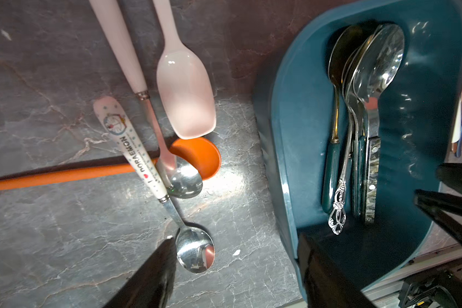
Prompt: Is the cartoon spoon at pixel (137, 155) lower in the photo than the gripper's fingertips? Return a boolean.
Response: false

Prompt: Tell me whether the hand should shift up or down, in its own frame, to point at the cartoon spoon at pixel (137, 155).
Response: up

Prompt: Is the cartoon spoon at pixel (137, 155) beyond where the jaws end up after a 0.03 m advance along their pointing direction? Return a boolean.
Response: true

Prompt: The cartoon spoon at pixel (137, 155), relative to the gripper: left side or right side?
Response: left

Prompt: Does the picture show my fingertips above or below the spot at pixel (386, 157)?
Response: below

